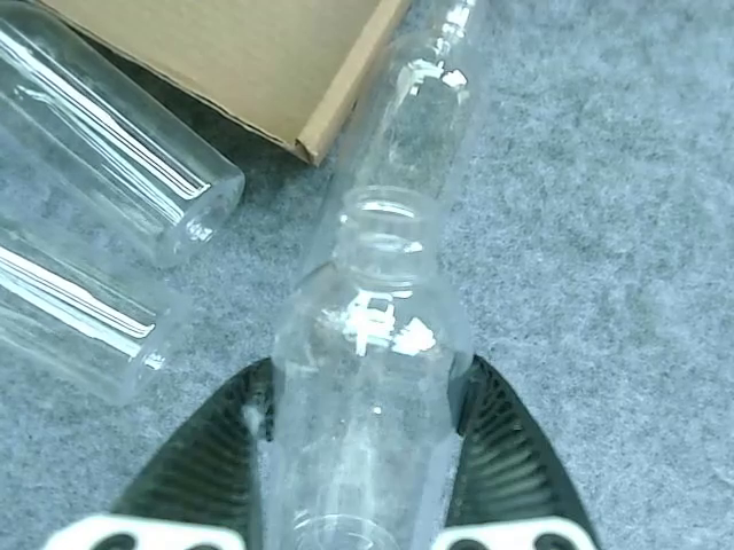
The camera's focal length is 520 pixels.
From where the picture was taken, pixel (82,224) is about 19 centimeters away.
Between pixel (112,135) and pixel (9,361), the lens is nearest to pixel (112,135).
From the lens, pixel (130,134) is about 16 centimeters away.
A straight line from pixel (130,134) to pixel (82,224) would be 5 centimeters long.
The depth of pixel (525,392) is 20 centimeters.
In camera coordinates, pixel (45,416) has a depth of 20 centimeters.
